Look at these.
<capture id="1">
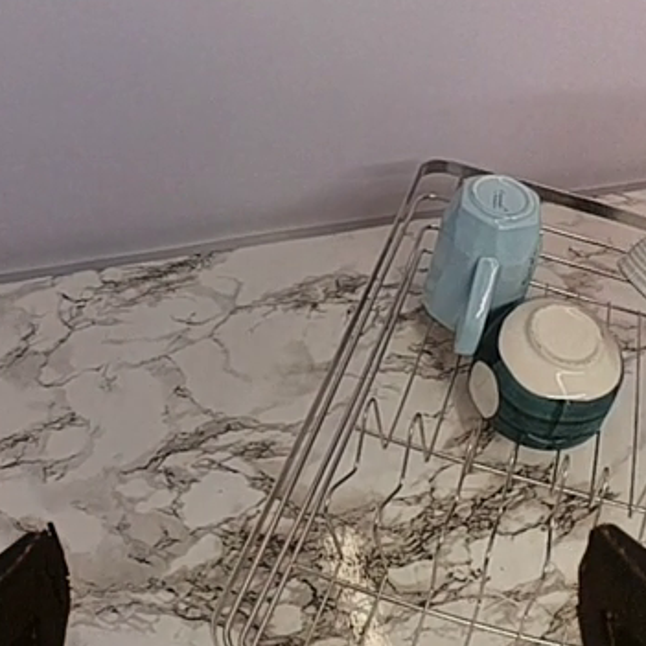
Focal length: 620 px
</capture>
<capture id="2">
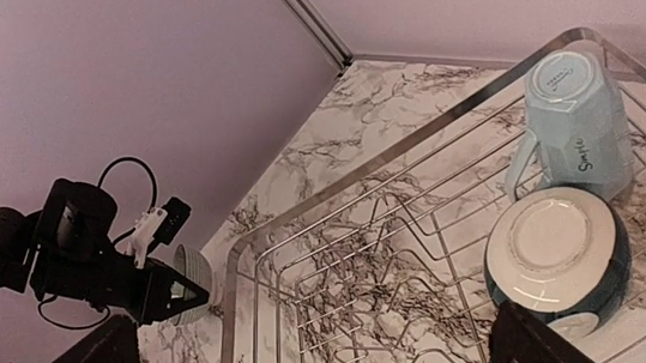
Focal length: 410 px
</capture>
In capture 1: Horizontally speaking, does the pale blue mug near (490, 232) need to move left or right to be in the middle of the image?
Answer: left
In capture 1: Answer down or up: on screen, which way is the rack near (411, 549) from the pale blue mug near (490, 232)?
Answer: down
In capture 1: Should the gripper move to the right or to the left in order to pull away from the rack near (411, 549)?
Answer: left
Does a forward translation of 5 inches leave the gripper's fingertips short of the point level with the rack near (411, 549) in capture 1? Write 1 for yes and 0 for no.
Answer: 1
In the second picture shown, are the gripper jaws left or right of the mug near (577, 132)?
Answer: left
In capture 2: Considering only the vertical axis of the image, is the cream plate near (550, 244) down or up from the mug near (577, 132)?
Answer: down
